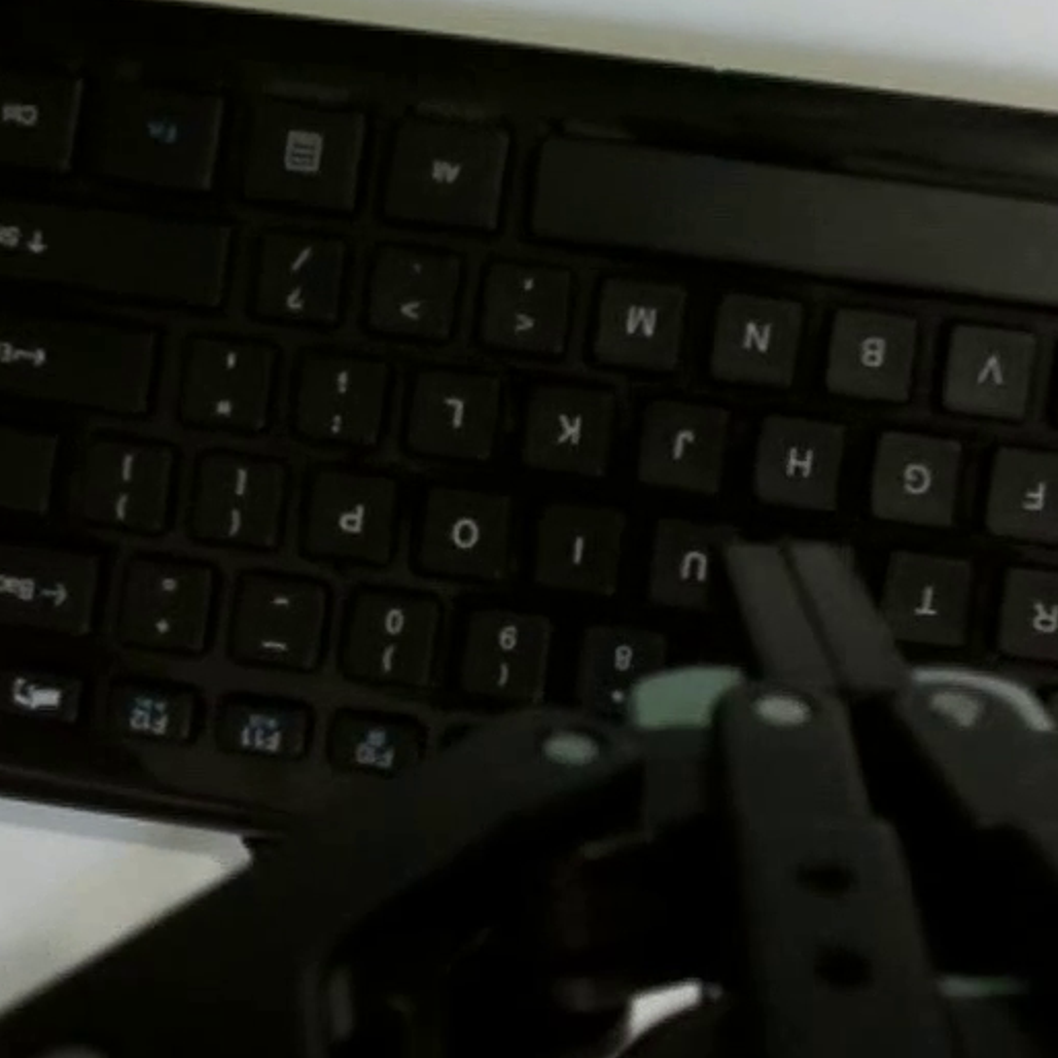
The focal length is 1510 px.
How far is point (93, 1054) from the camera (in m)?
0.087
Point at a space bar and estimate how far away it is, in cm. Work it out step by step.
Position in the image: (855, 229)
Edge pixels: (871, 282), (884, 180)
Span in pixels = √((884 - 871)² + (282 - 180)²) = 103 px
True span ≈ 1.7 cm
Depth = focal length × true span / span in pixels = 1510 × 1.7 / 103 = 24.9 cm
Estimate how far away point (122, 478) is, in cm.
25.0
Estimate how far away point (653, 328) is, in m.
0.246
